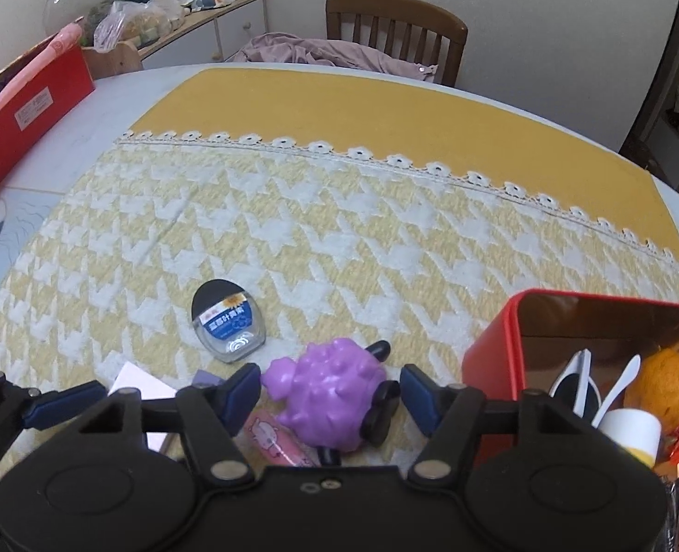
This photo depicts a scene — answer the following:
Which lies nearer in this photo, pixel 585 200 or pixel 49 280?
pixel 49 280

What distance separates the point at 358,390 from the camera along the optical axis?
0.449 ft

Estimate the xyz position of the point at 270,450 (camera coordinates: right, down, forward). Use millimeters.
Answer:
(-32, 81, 144)

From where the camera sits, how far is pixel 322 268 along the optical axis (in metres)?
0.222

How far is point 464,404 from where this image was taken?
0.269ft

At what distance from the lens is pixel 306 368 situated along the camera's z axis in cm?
14.4

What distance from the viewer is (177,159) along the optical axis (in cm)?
29.3

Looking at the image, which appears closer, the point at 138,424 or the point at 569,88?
the point at 138,424

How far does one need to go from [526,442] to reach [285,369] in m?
0.110

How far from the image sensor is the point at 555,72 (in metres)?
0.777

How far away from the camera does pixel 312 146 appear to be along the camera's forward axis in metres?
0.297

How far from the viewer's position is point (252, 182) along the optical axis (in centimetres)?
27.0

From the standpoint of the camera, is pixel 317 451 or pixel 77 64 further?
pixel 77 64

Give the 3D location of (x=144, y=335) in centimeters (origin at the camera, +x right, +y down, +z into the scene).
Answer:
(-12.4, 3.7, 19.3)

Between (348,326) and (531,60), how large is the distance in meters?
1.077

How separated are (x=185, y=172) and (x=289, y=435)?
0.240 meters

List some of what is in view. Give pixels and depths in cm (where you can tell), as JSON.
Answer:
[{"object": "long red box", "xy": [30, 109]}, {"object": "open red tin", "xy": [493, 359], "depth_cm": 14.5}, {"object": "wooden chair", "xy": [395, 26], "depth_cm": 79.9}, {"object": "knobbly purple toy animal", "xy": [326, 392], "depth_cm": 13.4}]

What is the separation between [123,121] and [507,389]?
1.620 ft
